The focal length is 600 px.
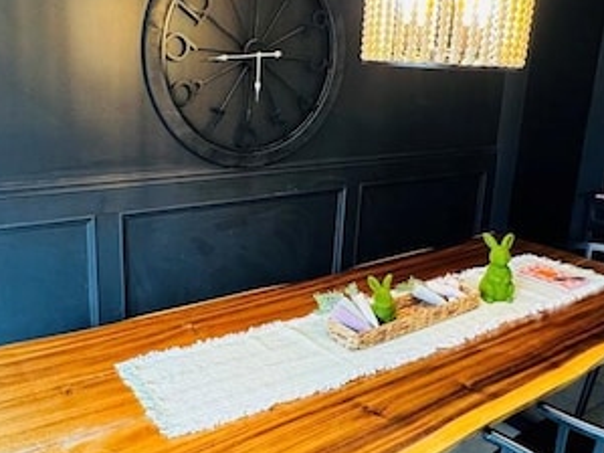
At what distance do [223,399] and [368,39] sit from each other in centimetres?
104

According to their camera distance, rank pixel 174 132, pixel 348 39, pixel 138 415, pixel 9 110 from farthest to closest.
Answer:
pixel 348 39, pixel 174 132, pixel 9 110, pixel 138 415

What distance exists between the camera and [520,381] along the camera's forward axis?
1631 millimetres

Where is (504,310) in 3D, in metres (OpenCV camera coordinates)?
(0.69, 0.28, 2.08)

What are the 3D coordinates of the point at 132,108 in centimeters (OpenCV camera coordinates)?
(-68, -47, 233)

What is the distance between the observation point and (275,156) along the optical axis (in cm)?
277

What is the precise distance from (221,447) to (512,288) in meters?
1.28

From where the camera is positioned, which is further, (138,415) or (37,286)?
(37,286)

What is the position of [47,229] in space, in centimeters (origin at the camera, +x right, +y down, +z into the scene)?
(-97, 1, 222)

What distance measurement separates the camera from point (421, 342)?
5.92 ft

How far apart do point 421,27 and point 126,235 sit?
4.84 feet

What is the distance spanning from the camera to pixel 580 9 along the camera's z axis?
3684mm

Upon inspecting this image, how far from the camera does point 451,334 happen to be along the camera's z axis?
1865 mm

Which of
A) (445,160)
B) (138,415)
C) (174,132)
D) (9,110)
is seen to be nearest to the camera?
(138,415)

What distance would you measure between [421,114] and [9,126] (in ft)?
7.01

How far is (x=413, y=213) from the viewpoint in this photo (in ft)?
11.3

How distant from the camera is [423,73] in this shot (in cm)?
325

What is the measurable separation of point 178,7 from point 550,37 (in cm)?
238

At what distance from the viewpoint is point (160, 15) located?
230 cm

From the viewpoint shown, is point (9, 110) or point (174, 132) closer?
point (9, 110)

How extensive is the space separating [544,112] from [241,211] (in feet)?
7.14

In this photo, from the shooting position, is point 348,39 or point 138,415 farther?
point 348,39

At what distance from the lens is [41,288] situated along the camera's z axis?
2.25 m
